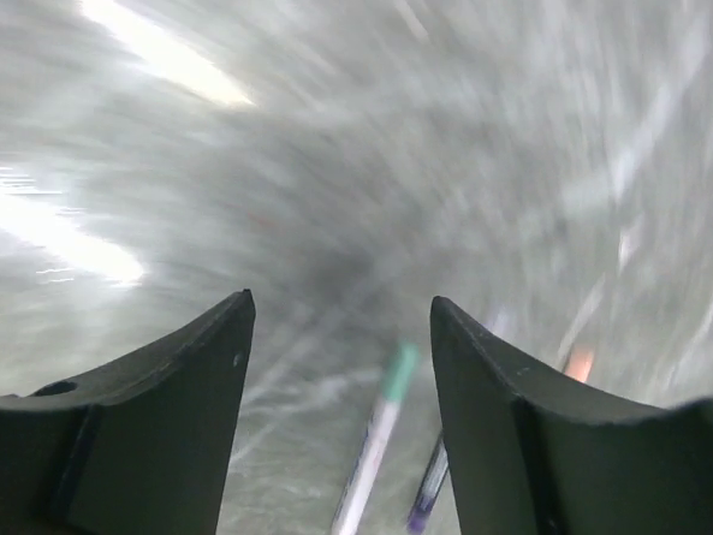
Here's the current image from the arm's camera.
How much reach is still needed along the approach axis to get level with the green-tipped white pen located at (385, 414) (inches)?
0.5in
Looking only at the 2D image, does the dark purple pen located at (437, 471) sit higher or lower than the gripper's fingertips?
lower
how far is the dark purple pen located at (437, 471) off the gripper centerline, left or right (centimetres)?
4.9cm to the right
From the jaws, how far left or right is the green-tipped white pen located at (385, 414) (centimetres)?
1.9cm to the right
